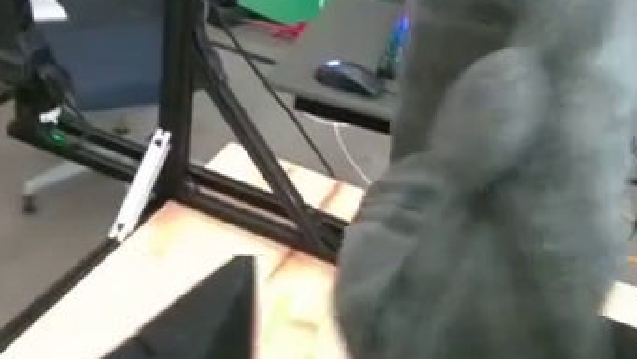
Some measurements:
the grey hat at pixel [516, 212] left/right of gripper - right
